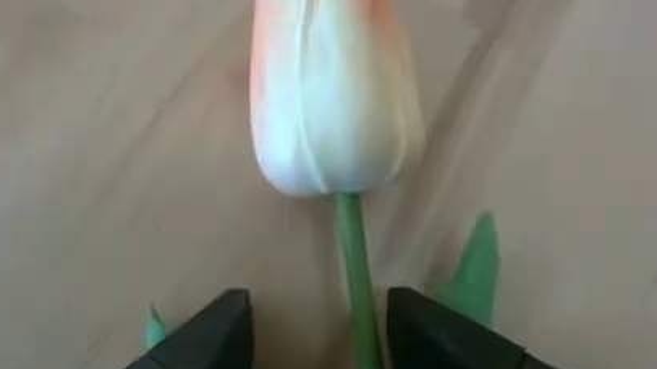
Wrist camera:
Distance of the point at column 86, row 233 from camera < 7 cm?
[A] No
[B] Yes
[A] No
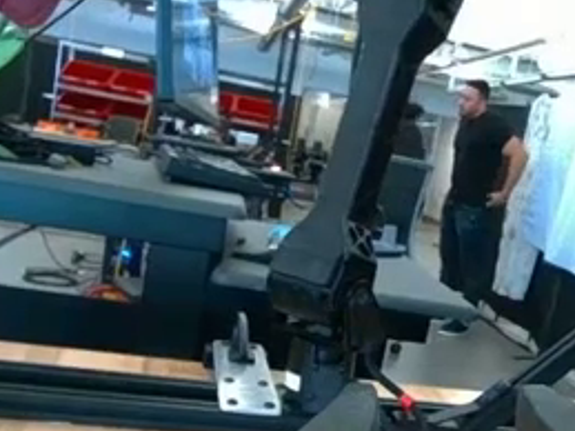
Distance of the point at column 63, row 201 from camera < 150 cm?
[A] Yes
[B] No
[A] Yes
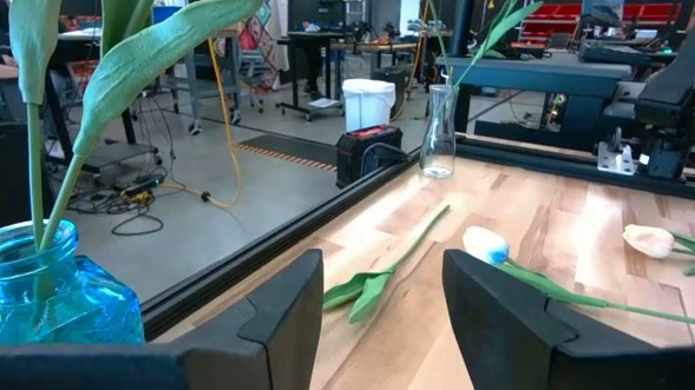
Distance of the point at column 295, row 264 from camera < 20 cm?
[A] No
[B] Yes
[B] Yes
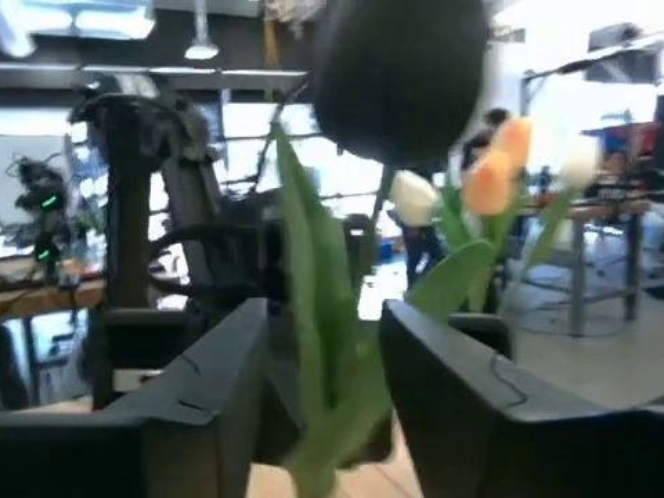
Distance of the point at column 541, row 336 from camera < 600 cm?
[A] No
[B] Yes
[B] Yes
